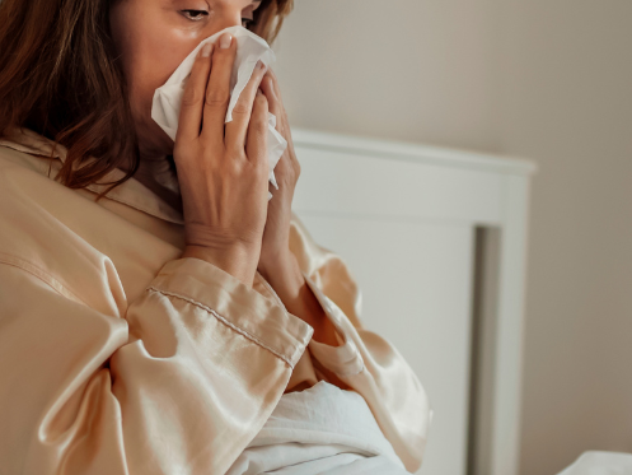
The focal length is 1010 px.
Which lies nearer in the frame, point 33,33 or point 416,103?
point 33,33

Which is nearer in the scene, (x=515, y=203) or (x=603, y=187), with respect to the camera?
(x=515, y=203)

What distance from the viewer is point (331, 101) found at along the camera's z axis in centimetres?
163

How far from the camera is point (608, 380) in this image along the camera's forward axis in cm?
241

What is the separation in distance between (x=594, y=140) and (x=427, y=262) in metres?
0.77

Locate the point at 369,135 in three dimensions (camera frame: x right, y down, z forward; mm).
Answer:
(86, -170, 1715)

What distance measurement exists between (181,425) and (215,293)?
13 centimetres

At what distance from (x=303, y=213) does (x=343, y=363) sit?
1.39ft

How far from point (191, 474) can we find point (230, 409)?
68 mm

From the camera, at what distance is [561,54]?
7.23 ft

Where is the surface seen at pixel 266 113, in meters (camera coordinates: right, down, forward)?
(-0.05, -0.12, 1.02)

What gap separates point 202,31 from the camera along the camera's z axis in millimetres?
1035

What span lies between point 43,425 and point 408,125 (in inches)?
45.2

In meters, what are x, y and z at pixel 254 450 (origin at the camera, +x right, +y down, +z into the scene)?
(-0.06, 0.19, 0.92)

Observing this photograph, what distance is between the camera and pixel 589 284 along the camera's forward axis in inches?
92.0

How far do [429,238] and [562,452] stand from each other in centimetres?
78

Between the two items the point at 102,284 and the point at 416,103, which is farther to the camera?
the point at 416,103

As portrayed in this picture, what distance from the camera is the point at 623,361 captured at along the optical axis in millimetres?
2453

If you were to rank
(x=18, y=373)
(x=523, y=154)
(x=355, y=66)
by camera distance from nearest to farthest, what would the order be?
(x=18, y=373), (x=355, y=66), (x=523, y=154)

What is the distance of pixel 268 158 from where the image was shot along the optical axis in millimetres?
1027

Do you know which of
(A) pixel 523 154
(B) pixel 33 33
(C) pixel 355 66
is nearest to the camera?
(B) pixel 33 33

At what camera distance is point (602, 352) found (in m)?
2.39

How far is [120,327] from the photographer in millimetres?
834
